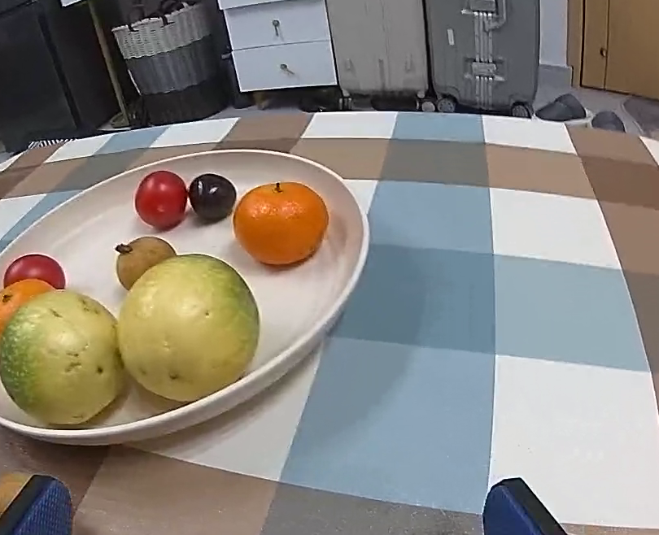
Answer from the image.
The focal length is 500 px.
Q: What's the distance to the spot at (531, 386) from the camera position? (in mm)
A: It's 181 millimeters away.
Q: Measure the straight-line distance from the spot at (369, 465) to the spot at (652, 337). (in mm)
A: Somewhere around 145 millimeters.
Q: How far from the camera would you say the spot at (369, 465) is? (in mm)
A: It's roughly 162 millimeters from the lens.
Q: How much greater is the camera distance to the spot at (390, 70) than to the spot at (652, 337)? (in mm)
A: 1772 millimeters, approximately.
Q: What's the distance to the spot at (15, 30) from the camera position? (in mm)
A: Its depth is about 2110 millimeters.
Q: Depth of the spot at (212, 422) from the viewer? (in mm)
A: About 182 millimeters from the camera.
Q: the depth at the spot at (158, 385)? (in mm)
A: Around 163 millimeters.
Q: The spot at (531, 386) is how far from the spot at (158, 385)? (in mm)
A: About 141 millimeters apart.
